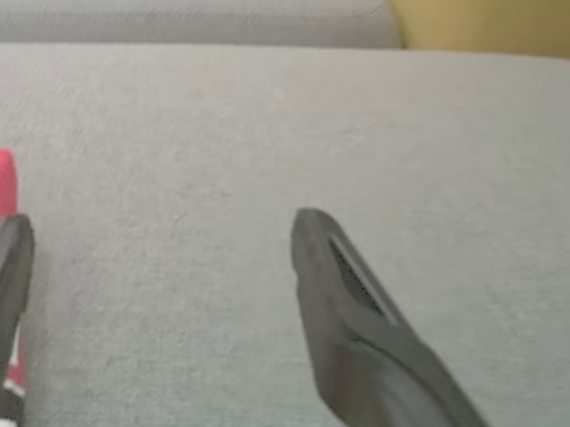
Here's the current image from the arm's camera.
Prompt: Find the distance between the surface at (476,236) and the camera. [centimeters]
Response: 29.4 centimeters

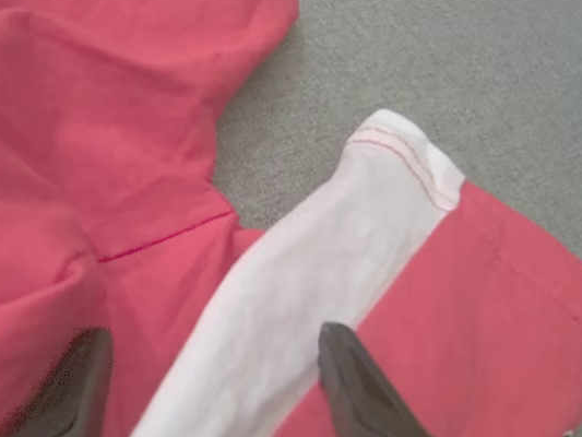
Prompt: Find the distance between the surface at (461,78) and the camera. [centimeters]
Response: 22.2 centimeters

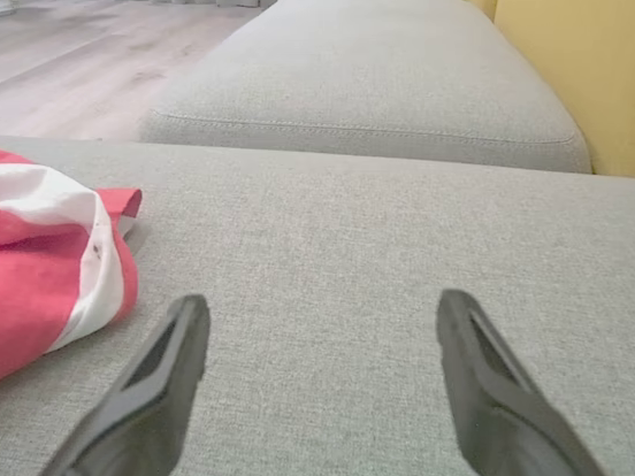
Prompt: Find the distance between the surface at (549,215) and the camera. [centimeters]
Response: 37.1 centimeters

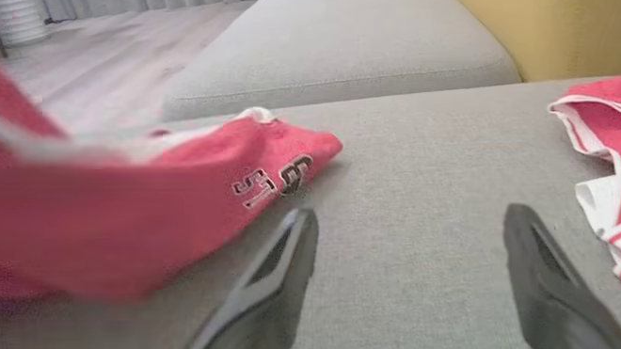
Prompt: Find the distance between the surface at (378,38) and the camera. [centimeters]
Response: 75.0 centimeters

